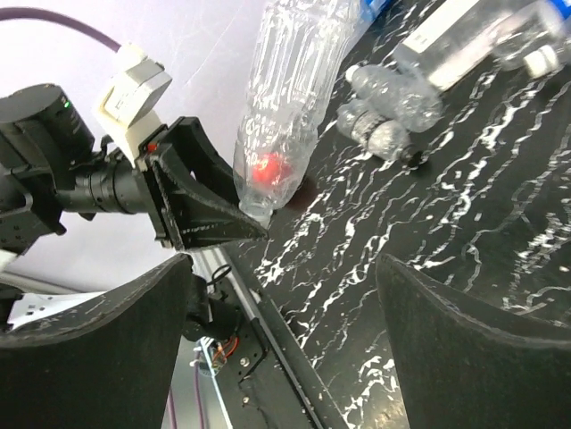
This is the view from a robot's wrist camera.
In this view, is the white cap at column 542, row 62 located to the right of the fingertips?
A. Yes
B. No
A
Tell me: which way should the gripper move sideways to line up with the bottle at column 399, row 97, left or right?
A. right
B. left
A
Does a forward translation of 20 cm leave the gripper's fingertips short of the point level with the bottle?
A. No
B. Yes
B
